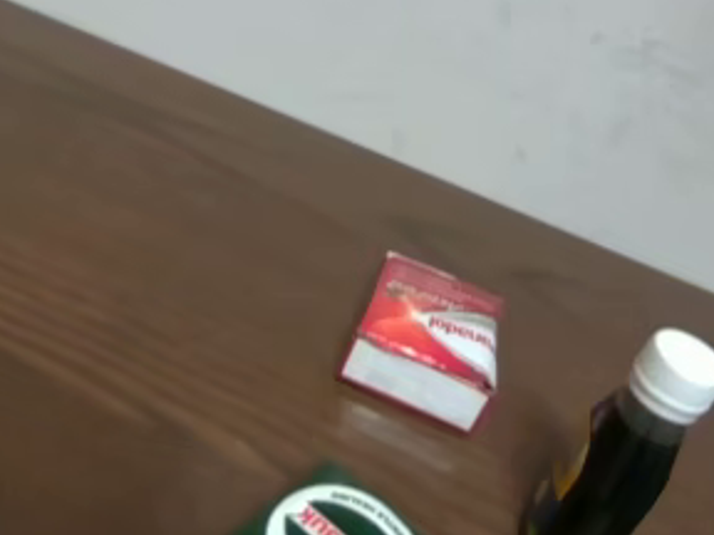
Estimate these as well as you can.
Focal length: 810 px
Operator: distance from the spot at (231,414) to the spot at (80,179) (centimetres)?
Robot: about 18.8 centimetres
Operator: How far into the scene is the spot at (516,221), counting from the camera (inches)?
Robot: about 23.5 inches
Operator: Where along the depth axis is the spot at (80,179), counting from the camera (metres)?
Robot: about 0.454 metres
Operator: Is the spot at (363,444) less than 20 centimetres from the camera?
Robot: no
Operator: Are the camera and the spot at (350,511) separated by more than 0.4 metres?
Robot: no
